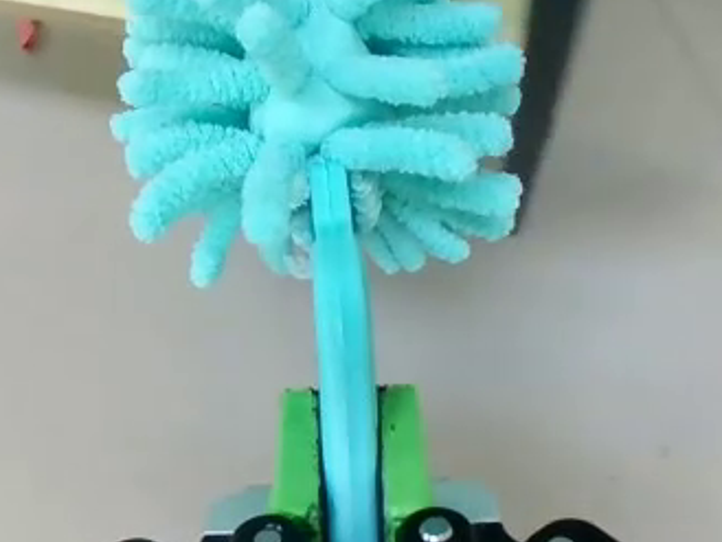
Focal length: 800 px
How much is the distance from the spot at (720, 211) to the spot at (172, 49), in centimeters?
I'd say 28.9 cm.

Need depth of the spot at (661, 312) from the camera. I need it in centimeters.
The spot at (661, 312) sits about 33.6 cm away.

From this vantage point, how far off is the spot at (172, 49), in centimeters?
Looks like 12.8 cm.

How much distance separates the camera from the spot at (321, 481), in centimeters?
Looks like 12.2 cm.

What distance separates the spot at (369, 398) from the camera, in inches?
It's about 5.0 in away.

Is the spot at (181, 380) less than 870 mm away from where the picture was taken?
yes

